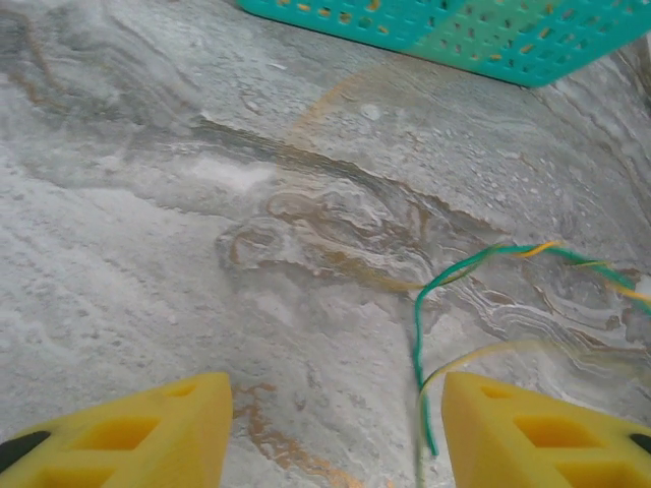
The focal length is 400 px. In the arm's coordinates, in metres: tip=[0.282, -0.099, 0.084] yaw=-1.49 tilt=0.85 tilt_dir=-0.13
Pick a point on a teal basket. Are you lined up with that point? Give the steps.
Teal basket: at (525, 43)
Spot straight below the gripper: (294, 398)
Error right in the image: about 0.104 m
Error up in the image: about 0.167 m
Image right, in the arm's axes = (cos(yaw), sin(yaw)) = (cos(-1.49), sin(-1.49)) = (0.081, -0.997)
Image up, in the arm's axes = (-sin(yaw), cos(yaw)) = (0.997, 0.081)
Move = error right * image right + error up * image up = 0.104 * (0.081, -0.997) + 0.167 * (0.997, 0.081) = (0.175, -0.090) m
Target = tip + move = (0.282, -0.099) + (0.175, -0.090) = (0.457, -0.189) m
Length of the move = sqrt(0.175^2 + (-0.090)^2) = 0.197 m
Lined up (within 0.02 m)? 0.197 >= 0.02, so no
